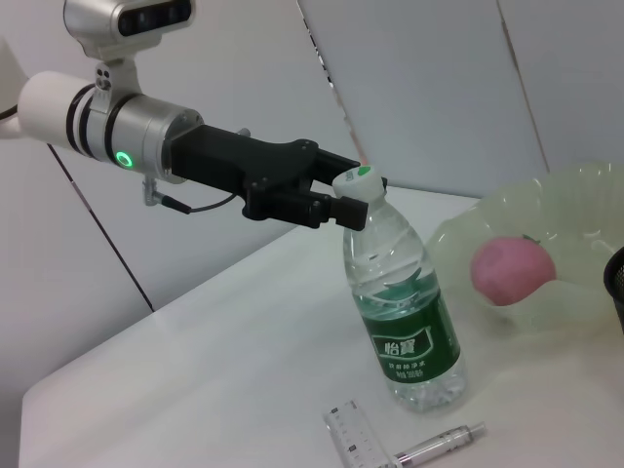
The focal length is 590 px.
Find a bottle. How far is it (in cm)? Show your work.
Position in the image: (391, 275)
Edge pixels: (355, 169), (435, 406)
Size in the image = sqrt((435 - 355)^2 + (406 - 169)^2) = 250 px
Actual size ≈ 17.7 cm
Distance from the camera = focal length * actual size / size in the image = 590 * 17.7 / 250 = 41.8 cm
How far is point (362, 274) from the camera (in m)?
0.39
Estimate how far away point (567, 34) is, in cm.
50.8
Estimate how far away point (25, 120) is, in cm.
41.9
